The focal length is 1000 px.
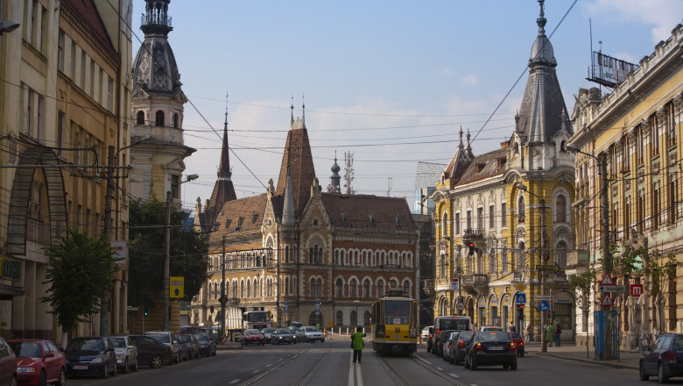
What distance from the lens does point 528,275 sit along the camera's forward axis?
258 feet

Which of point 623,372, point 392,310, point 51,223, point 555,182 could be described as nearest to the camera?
point 623,372

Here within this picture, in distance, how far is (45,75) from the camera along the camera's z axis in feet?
123

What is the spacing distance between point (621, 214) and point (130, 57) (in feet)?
89.9

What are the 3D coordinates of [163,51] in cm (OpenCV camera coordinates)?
(-1414, -1122, 7906)

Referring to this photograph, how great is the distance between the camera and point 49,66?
3784 cm

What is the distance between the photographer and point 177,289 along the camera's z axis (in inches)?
1966

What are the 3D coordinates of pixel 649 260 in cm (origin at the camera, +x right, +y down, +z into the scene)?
(1288, 284, 4169)

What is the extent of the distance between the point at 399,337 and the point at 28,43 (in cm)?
2157

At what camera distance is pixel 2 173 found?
33219mm

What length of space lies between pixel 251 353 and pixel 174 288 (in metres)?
7.38

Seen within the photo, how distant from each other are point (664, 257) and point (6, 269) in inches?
1038

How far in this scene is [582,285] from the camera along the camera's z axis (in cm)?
4384

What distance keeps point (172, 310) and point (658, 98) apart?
3897 cm

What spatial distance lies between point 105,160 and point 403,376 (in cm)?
2346

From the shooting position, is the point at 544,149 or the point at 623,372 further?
the point at 544,149

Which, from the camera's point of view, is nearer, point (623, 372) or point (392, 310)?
point (623, 372)

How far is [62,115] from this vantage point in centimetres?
4028

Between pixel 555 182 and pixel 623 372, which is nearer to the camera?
pixel 623 372

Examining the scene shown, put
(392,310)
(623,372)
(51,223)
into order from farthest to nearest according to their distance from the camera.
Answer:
(392,310) → (51,223) → (623,372)

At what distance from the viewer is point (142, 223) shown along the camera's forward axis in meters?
63.6

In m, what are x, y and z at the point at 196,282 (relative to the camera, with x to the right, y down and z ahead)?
(-9.70, 5.95, 66.69)

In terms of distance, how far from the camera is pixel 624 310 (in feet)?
167
